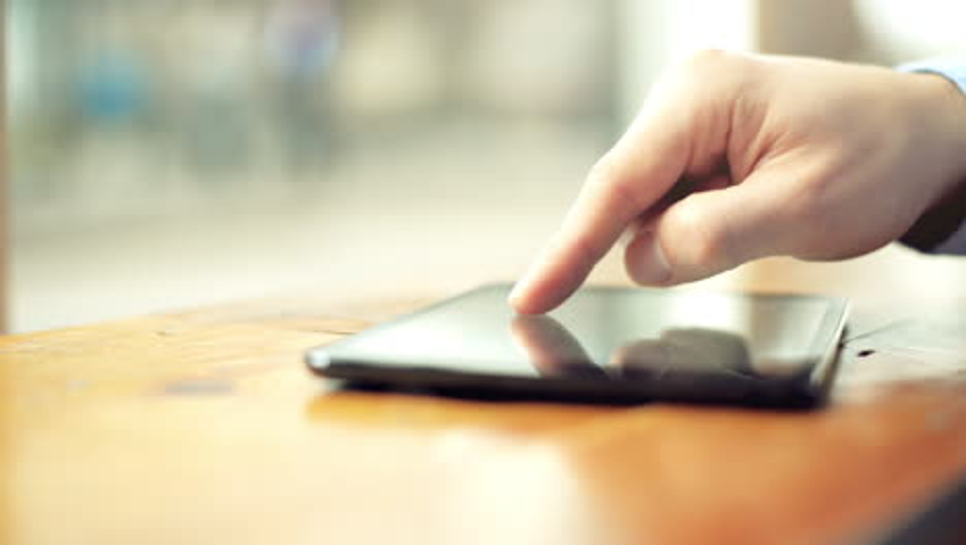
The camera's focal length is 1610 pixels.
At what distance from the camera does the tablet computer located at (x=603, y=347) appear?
59.5 cm.
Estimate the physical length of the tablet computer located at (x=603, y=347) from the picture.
19.5 cm.
